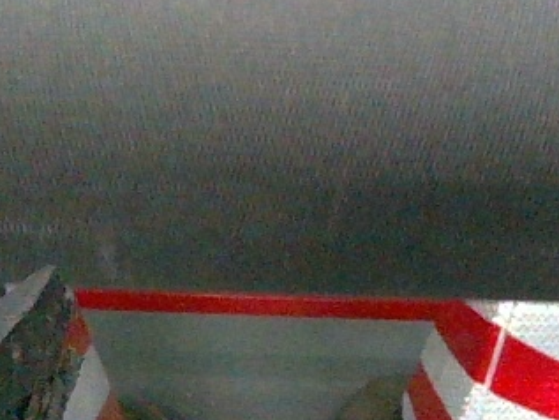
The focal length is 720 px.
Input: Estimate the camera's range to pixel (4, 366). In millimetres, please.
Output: Looks like 84 mm.
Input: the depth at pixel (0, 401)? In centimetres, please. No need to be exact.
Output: Its depth is about 8 cm.
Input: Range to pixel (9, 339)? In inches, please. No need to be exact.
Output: Depth: 3 in.
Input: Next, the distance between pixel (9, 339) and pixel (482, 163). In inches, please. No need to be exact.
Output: 4 in or so.
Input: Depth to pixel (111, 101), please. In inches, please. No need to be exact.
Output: Approximately 7 in.
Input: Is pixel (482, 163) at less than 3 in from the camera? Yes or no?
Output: no
